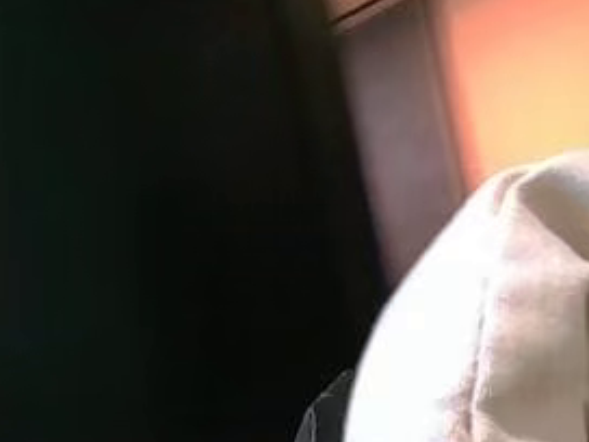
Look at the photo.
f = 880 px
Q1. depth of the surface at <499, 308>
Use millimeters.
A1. 68 mm.

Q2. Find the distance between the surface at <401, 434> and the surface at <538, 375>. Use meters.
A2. 0.01 m.

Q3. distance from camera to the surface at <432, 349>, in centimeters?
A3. 7 cm.

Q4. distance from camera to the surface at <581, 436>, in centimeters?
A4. 7 cm.

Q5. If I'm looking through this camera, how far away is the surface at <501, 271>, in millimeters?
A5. 70 mm.

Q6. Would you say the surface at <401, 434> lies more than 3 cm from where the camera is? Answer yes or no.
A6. Yes.

